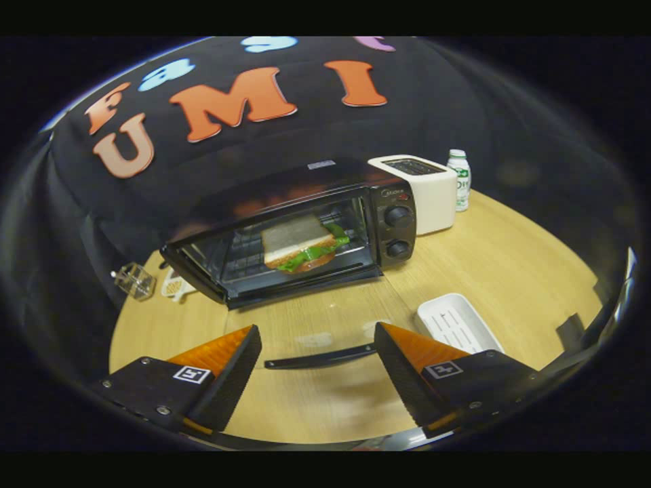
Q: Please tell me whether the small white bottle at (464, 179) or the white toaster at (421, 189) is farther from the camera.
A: The small white bottle.
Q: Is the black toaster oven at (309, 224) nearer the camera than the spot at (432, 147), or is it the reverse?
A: The black toaster oven at (309, 224).
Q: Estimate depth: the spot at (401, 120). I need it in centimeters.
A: Around 56.7 cm.
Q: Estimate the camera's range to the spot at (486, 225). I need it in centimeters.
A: Around 40.4 cm.
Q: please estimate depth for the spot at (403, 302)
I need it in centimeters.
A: Around 31.3 cm.
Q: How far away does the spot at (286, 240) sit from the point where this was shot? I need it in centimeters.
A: Around 33.2 cm.
